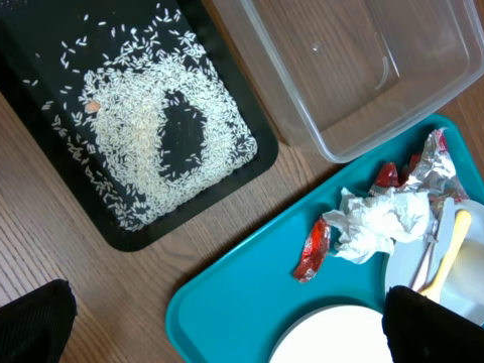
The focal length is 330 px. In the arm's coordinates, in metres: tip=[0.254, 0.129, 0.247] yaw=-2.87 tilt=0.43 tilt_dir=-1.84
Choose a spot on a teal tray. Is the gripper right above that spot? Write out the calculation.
Teal tray: pixel (236, 307)
Where the gripper would land: (172, 191)
Error right in the image: about 0.070 m
Error up in the image: about -0.133 m
Image right, in the arm's axes = (cos(yaw), sin(yaw)) = (cos(-2.87), sin(-2.87)) = (-0.963, -0.268)
Image up, in the arm's axes = (-sin(yaw), cos(yaw)) = (0.268, -0.963)
Move = error right * image right + error up * image up = 0.070 * (-0.963, -0.268) + (-0.133) * (0.268, -0.963) = (-0.103, 0.109) m
New position = tip + move = (0.254, 0.129) + (-0.103, 0.109) = (0.151, 0.238) m
Distance to move = sqrt((-0.103)^2 + 0.109^2) = 0.150 m
Lined up (within 0.02 m)? 0.150 >= 0.02, so no
